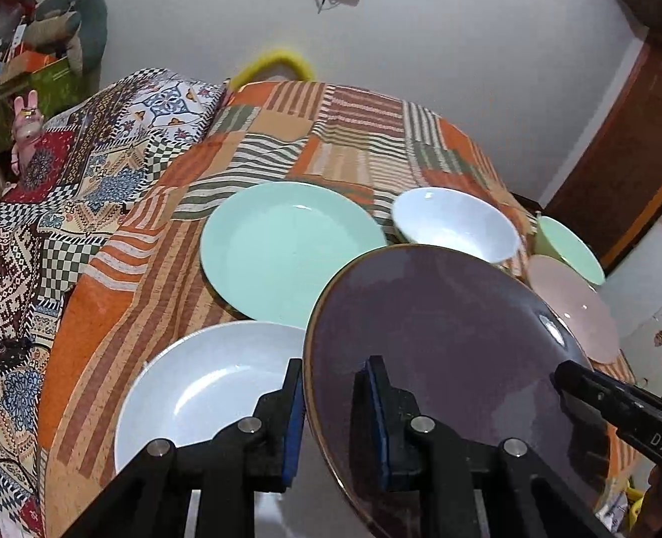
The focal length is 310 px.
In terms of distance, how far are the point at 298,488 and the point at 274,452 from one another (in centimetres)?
13.1

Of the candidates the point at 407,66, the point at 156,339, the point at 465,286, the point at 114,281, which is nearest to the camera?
the point at 465,286

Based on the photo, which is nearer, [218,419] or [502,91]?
[218,419]

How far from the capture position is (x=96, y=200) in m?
0.387

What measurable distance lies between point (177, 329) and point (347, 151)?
0.434 meters

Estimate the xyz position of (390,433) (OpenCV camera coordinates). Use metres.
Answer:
(0.016, 0.043, 0.072)

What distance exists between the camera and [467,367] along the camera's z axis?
0.144 meters

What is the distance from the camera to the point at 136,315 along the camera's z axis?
0.243 m

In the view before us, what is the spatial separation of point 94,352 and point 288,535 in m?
0.213

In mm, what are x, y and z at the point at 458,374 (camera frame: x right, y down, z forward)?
(65, 53, 140)

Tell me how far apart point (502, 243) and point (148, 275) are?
37.9 cm

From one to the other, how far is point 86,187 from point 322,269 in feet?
1.678

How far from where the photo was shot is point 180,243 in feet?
0.987

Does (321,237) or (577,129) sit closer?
(321,237)

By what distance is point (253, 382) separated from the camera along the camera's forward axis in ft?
0.662

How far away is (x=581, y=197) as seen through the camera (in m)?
1.643

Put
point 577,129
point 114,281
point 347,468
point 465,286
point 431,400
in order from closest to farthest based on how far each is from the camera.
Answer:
point 347,468, point 431,400, point 465,286, point 114,281, point 577,129

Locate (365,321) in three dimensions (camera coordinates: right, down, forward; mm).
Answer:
(15, 23, 136)

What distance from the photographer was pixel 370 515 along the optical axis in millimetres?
80

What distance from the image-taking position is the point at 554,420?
0.130 metres

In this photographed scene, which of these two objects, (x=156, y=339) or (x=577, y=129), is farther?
(x=577, y=129)

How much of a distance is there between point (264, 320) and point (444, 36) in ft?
5.318

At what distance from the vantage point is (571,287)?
0.304m
